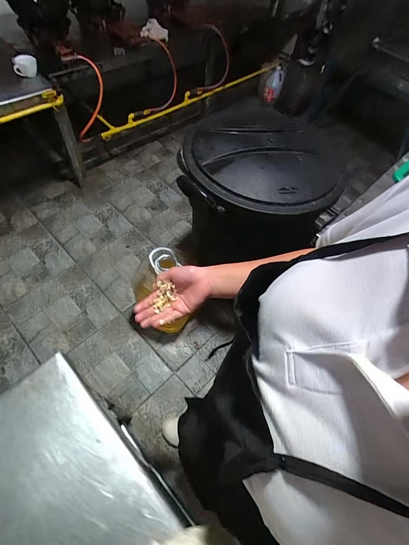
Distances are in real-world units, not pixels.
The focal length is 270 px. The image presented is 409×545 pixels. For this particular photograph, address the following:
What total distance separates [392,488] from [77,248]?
5.824 ft

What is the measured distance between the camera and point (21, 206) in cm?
177.5

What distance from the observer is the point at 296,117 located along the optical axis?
2.385 meters

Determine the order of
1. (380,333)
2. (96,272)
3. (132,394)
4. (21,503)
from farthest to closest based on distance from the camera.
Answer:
(96,272) > (132,394) > (21,503) > (380,333)

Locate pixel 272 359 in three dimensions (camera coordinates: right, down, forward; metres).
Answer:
(0.062, 0.080, 0.251)

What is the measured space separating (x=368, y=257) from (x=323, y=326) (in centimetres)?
6.7

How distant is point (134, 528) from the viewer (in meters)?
0.338

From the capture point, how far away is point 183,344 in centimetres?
140.2

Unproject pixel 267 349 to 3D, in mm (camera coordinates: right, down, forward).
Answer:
(60, 73, 260)

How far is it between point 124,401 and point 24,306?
746 millimetres

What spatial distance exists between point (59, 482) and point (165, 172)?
6.822 feet

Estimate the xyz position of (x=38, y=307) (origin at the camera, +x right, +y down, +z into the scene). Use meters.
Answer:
(-0.869, 0.183, 1.440)

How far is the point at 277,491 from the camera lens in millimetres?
198

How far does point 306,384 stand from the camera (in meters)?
0.209

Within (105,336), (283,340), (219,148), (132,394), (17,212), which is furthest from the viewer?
(17,212)

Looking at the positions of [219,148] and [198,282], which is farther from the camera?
[219,148]

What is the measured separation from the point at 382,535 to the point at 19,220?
81.65 inches

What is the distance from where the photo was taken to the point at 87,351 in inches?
52.13

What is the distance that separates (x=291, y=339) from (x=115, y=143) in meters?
2.444

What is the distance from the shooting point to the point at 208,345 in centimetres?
141.0

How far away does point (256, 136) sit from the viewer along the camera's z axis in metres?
0.936

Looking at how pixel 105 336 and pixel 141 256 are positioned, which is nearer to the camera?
pixel 105 336
